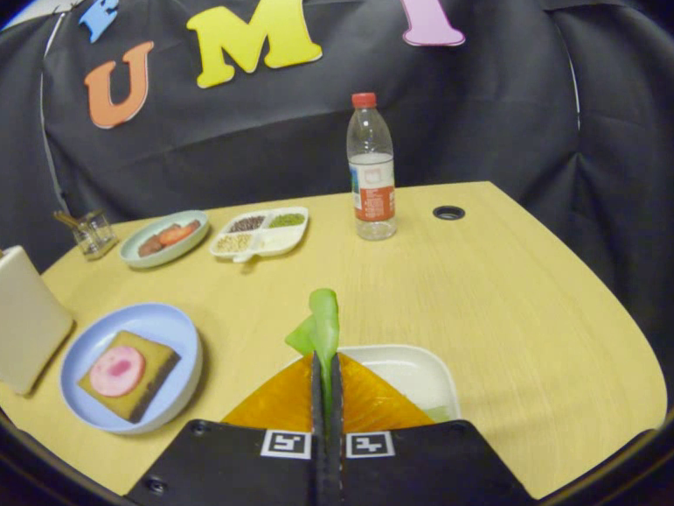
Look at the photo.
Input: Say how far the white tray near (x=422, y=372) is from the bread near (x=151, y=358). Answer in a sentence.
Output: The white tray near (x=422, y=372) and the bread near (x=151, y=358) sit about 257 mm from each other.
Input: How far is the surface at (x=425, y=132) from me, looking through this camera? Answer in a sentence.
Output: The distance from the camera to the surface at (x=425, y=132) is 649 mm.
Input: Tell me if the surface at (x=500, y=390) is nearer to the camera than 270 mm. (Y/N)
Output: Y.
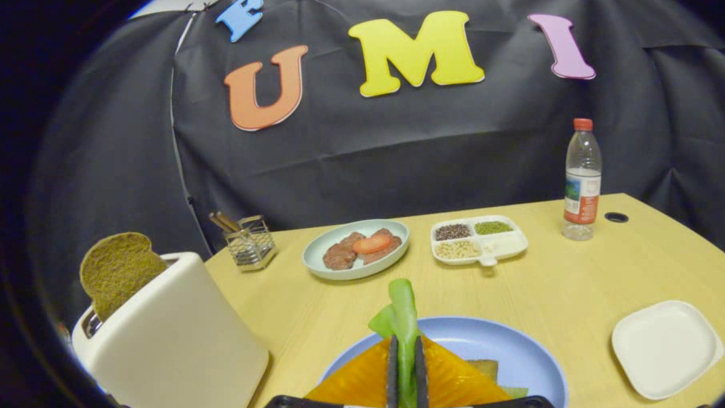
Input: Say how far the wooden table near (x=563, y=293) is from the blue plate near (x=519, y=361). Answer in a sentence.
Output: The wooden table near (x=563, y=293) and the blue plate near (x=519, y=361) sit about 140 mm from each other.
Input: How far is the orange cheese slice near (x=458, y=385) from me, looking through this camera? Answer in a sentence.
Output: The distance from the camera to the orange cheese slice near (x=458, y=385) is 72 mm.
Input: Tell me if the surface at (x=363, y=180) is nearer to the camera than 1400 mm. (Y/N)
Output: Y.
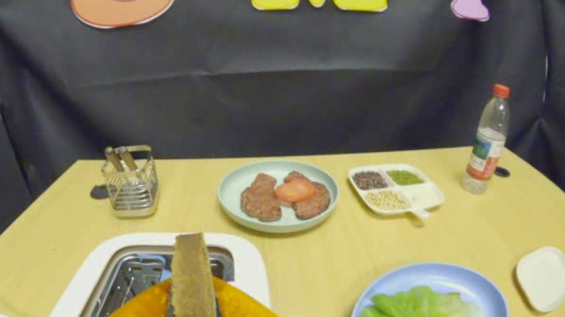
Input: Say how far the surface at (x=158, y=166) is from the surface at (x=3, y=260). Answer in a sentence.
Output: The surface at (x=158, y=166) and the surface at (x=3, y=260) sit about 425 mm from each other.
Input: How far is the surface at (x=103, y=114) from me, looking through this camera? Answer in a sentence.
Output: The distance from the camera to the surface at (x=103, y=114) is 687 mm.
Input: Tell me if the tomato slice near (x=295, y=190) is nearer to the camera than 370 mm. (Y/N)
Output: N.
